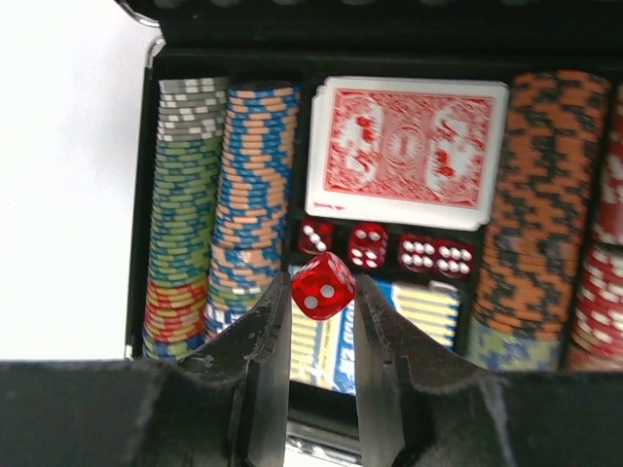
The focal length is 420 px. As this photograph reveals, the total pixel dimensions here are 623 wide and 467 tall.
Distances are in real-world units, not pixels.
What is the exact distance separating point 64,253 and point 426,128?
0.915ft

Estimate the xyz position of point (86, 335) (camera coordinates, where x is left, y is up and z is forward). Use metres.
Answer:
(0.170, -0.077, 0.321)

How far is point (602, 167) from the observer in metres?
0.175

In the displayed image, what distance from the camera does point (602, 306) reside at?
6.77 inches

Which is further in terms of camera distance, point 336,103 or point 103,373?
point 336,103

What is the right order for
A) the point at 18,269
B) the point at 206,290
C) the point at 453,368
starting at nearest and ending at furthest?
the point at 453,368 → the point at 206,290 → the point at 18,269

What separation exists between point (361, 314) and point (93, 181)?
265 mm

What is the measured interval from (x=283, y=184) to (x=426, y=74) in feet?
0.297

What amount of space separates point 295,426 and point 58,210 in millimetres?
238

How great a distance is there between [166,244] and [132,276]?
0.140 ft

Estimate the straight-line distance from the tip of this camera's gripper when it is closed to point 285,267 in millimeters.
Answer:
88

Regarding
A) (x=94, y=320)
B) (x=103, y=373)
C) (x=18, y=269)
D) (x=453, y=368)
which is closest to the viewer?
(x=103, y=373)

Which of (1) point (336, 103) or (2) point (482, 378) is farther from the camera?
(1) point (336, 103)

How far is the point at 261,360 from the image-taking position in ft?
0.250

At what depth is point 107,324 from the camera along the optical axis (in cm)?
31.4

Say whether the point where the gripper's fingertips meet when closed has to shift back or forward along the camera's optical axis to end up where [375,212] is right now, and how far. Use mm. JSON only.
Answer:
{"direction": "forward", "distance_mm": 64}

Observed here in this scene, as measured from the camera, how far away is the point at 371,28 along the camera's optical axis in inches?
7.75

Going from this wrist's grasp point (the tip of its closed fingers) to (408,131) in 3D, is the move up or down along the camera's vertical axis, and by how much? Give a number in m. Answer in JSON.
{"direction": "up", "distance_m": 0.067}

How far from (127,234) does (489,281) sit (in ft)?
0.791

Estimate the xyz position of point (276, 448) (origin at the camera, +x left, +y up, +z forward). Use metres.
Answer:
(0.008, -0.048, 0.095)

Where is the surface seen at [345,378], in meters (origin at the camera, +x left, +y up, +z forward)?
(-0.018, -0.079, 0.226)

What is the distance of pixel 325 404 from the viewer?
22.8 centimetres

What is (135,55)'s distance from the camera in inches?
11.39

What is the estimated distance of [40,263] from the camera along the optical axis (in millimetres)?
332

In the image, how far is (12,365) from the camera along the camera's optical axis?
0.035 meters

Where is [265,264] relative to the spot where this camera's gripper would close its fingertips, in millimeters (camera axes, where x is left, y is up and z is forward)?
(29, 1, 77)

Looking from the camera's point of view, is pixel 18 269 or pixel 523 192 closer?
pixel 523 192
